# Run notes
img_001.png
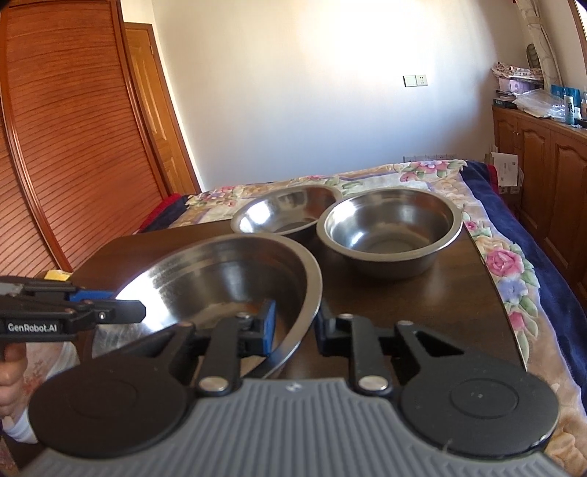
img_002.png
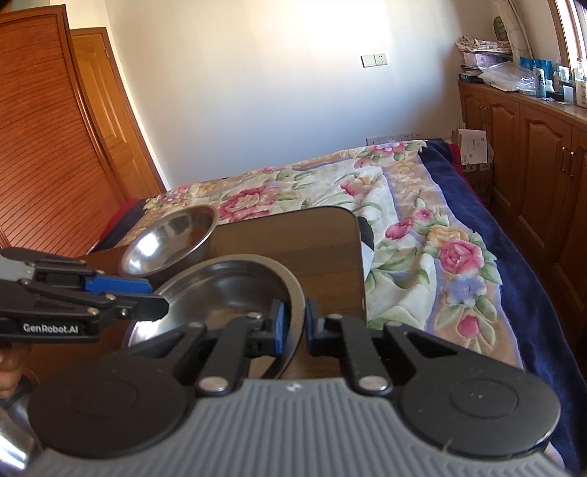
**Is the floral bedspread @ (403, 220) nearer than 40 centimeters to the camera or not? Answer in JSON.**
{"value": false}

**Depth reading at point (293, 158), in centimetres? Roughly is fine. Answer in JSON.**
{"value_cm": 199}

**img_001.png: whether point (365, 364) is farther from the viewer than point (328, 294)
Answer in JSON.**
{"value": false}

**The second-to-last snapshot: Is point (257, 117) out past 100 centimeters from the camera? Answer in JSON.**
{"value": true}

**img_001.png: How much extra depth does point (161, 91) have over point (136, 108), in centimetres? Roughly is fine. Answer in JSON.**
{"value_cm": 79}

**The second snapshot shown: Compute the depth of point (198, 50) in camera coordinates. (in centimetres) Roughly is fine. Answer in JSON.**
{"value_cm": 155}

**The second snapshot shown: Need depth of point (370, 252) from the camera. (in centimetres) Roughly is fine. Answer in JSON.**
{"value_cm": 62}

